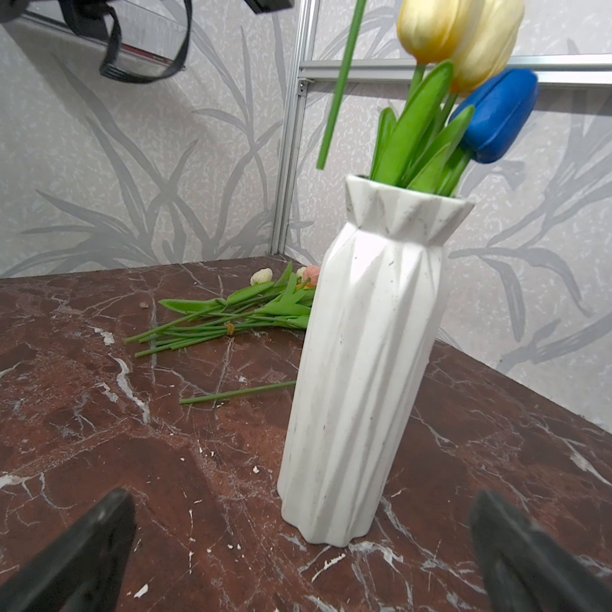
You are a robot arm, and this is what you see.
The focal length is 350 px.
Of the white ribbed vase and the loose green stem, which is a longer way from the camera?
The loose green stem sits farther back.
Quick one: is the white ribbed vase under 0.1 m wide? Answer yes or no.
yes
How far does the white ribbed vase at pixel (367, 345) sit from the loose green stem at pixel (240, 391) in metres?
Looks like 0.234 m.
